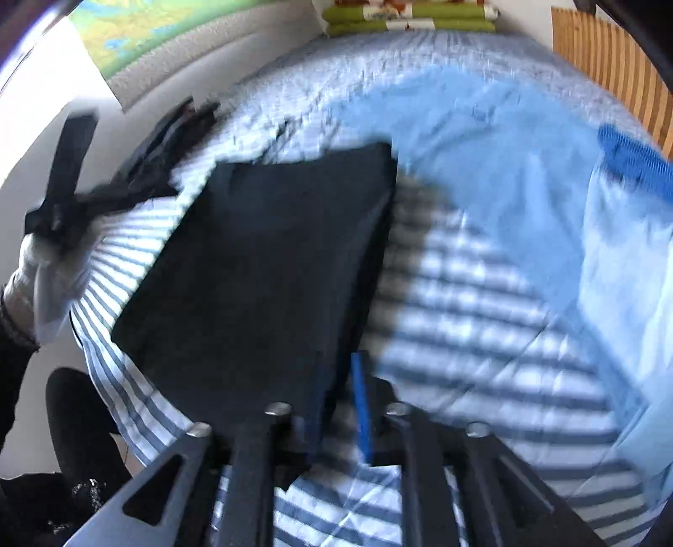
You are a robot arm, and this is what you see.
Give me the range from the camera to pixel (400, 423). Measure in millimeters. 71mm.
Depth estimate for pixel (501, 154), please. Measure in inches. 7.4in.
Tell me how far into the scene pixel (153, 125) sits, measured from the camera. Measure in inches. 23.2in.
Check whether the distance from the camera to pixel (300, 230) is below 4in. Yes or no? No.
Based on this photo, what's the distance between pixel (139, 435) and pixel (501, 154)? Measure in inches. 17.4in.
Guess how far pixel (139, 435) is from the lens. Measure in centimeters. 17.3cm.
